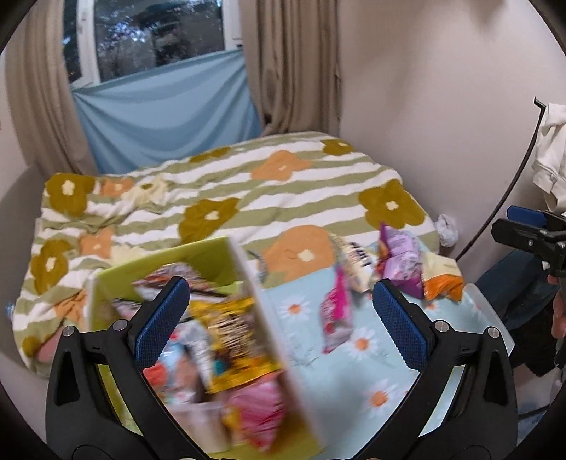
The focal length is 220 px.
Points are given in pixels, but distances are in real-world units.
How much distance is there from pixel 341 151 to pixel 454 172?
0.607 m

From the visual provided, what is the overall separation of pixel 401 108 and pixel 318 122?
0.666 metres

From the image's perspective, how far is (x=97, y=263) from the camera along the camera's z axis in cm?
55.3

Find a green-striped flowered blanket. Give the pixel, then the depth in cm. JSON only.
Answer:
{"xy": [248, 198], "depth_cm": 82.7}

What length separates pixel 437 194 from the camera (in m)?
0.862

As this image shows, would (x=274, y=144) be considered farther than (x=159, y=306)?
Yes

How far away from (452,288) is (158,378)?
0.484 metres

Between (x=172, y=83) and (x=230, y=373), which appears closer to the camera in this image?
(x=230, y=373)

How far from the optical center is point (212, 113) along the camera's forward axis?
129.4cm

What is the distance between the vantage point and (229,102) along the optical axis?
51.00 inches

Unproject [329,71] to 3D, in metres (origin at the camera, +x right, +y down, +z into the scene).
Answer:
(0.309, -0.954, 1.180)

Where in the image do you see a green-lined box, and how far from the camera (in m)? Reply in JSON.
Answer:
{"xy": [198, 258], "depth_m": 0.312}

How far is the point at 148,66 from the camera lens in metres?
0.910

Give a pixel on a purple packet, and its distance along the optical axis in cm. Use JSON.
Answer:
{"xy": [400, 262], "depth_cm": 31.9}

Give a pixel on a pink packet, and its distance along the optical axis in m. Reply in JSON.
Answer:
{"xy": [336, 315], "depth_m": 0.261}

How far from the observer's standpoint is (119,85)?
87.7cm

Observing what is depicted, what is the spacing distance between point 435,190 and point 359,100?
28.00 inches

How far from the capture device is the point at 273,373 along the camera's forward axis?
0.195m

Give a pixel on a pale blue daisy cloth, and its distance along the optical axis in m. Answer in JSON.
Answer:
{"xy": [357, 372], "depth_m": 0.256}

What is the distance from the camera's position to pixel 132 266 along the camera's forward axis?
27.0cm

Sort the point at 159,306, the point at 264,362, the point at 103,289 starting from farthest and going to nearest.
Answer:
the point at 103,289, the point at 264,362, the point at 159,306

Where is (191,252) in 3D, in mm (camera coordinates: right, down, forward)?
(-136, 53, 303)
